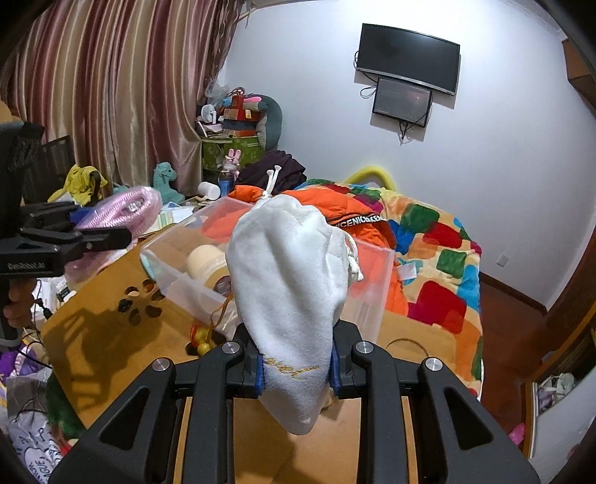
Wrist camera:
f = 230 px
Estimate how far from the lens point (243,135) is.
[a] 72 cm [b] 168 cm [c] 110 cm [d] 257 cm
[b]
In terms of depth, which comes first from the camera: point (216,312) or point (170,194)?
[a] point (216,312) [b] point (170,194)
[a]
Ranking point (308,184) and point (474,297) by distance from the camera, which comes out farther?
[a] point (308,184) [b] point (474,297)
[a]
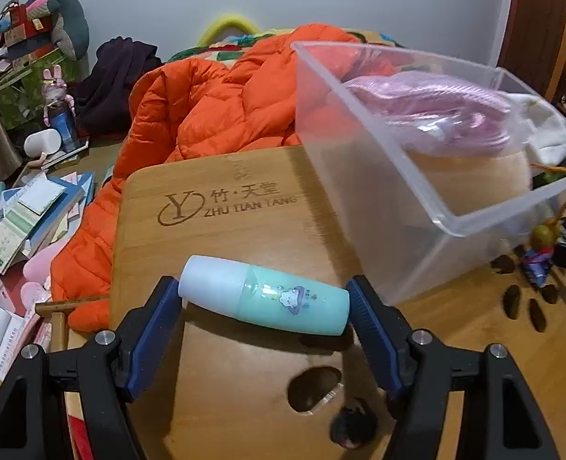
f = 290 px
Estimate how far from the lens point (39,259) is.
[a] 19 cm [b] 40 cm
[b]
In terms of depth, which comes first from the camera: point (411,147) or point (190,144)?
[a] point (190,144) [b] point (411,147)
[b]
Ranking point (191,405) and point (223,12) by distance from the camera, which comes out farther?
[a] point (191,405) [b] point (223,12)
[b]
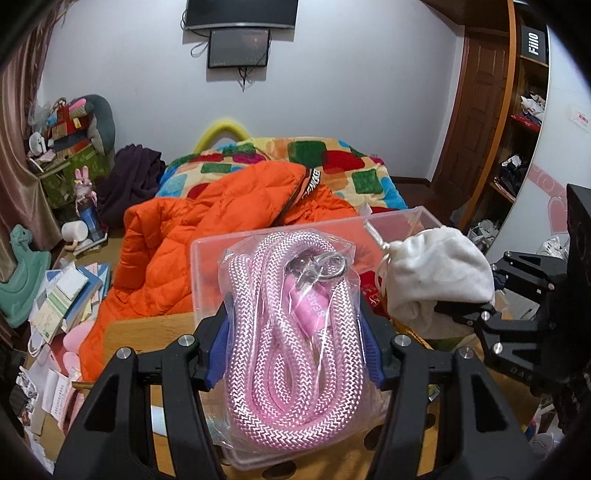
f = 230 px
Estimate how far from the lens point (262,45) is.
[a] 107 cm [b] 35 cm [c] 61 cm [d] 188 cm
[a]
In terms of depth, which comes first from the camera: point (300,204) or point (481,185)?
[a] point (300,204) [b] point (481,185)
[a]
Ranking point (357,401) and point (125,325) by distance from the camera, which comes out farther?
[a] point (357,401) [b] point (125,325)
[b]
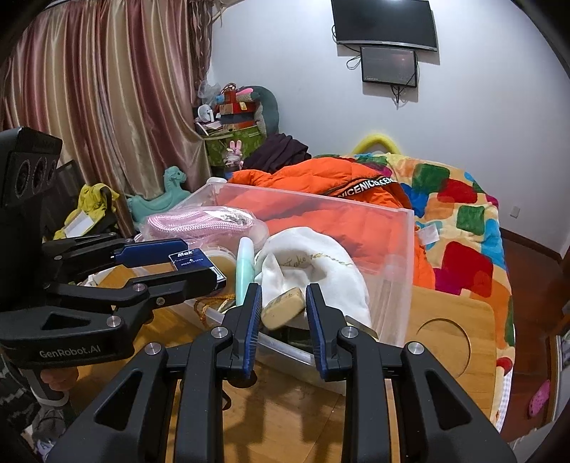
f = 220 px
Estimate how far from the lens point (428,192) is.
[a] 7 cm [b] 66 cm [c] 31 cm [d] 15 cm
[b]
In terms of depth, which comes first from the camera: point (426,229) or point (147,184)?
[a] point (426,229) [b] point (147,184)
[a]
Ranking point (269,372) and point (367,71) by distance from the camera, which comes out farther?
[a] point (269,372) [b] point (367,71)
[b]
